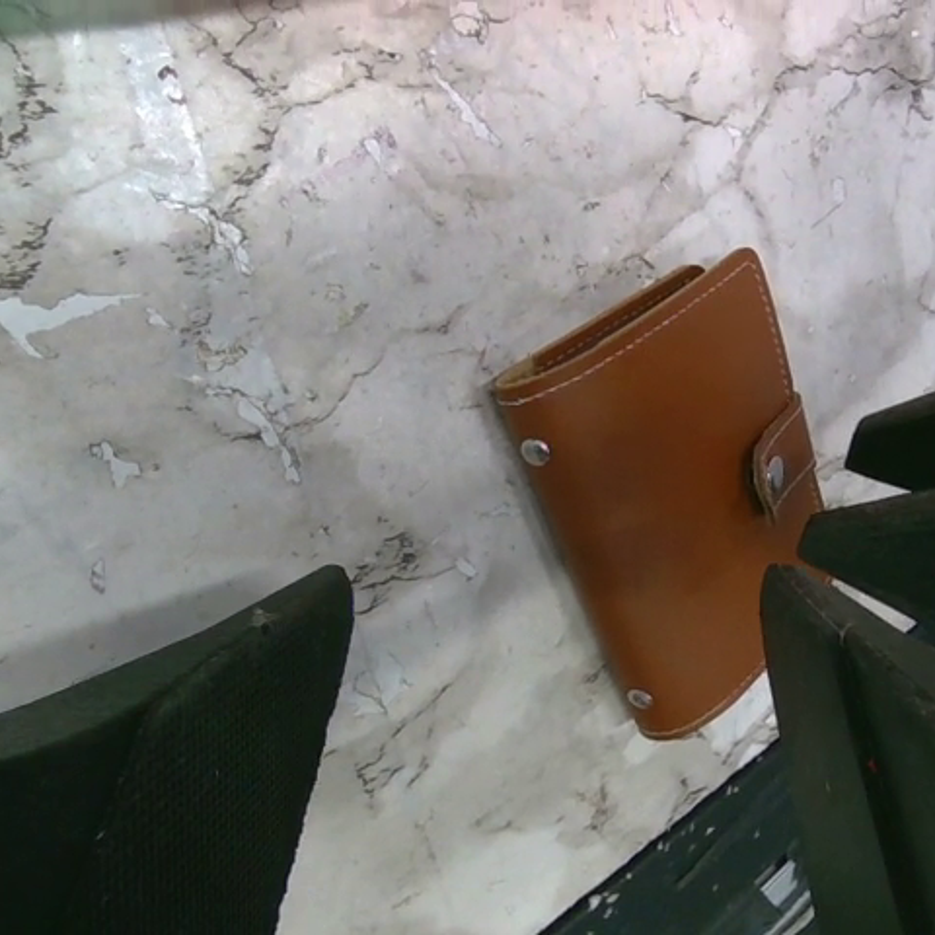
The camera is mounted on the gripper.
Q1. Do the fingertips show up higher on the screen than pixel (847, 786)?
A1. Yes

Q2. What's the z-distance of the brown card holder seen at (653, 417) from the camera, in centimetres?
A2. About 18.9 cm

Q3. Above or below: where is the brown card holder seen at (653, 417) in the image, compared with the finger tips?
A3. Above

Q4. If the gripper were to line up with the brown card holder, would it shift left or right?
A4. Right

